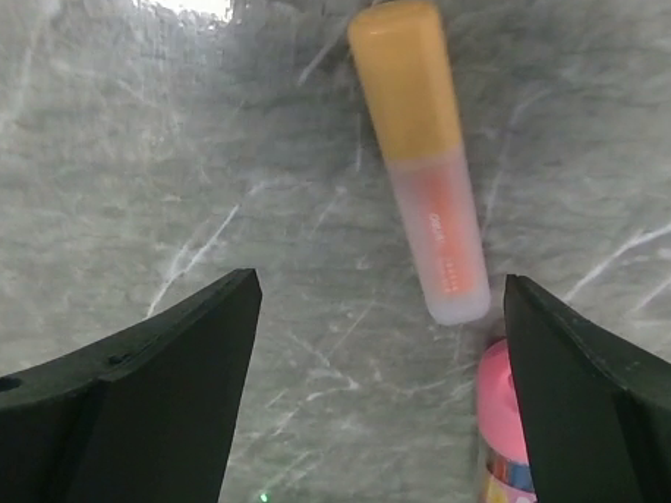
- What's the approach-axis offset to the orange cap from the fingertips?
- 43 mm
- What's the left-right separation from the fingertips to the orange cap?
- 4 mm to the right
